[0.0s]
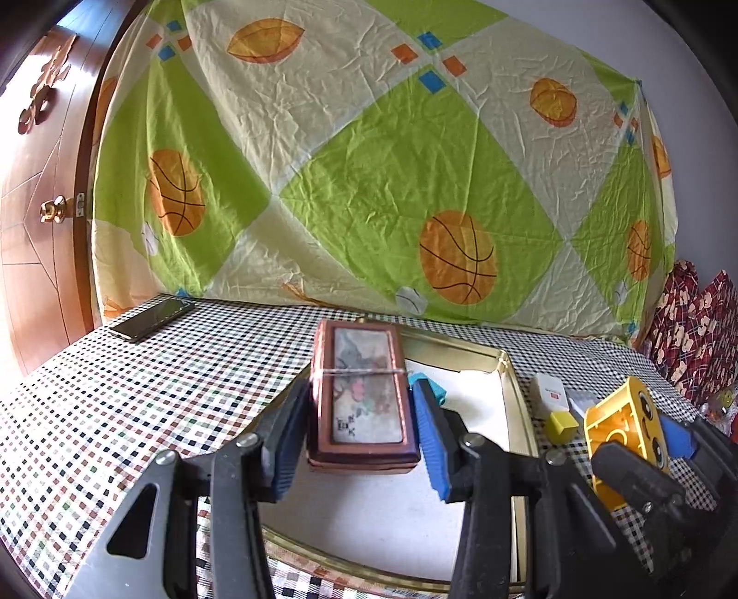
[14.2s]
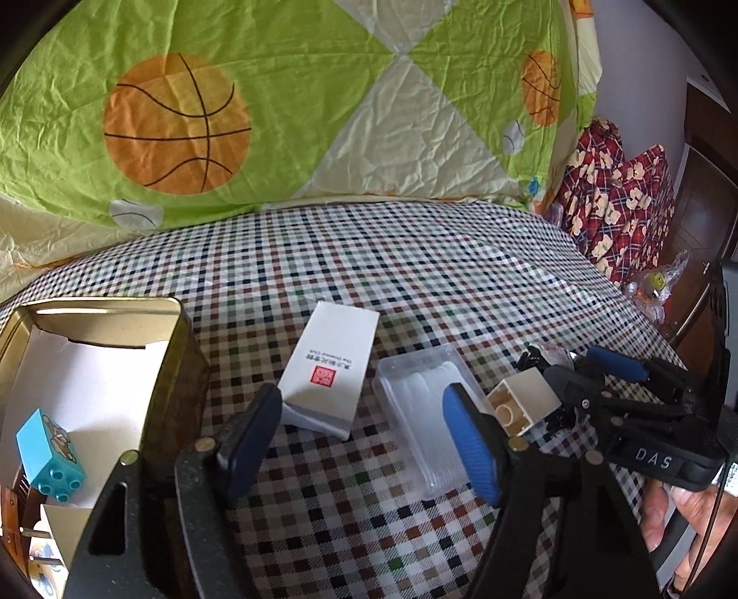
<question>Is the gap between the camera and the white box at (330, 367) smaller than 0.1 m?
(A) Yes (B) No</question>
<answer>B</answer>
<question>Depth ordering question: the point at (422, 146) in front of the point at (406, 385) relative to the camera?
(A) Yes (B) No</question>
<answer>B</answer>
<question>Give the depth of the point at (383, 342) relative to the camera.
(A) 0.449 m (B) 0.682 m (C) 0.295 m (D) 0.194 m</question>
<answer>D</answer>
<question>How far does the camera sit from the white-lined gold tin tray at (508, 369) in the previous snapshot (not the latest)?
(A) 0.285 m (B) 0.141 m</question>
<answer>A</answer>
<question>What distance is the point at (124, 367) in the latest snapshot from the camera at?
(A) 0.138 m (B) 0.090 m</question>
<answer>A</answer>
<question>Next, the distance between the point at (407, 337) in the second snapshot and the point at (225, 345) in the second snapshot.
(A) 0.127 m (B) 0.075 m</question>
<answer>A</answer>
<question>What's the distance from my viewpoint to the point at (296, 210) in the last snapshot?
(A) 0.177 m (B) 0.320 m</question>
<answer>B</answer>
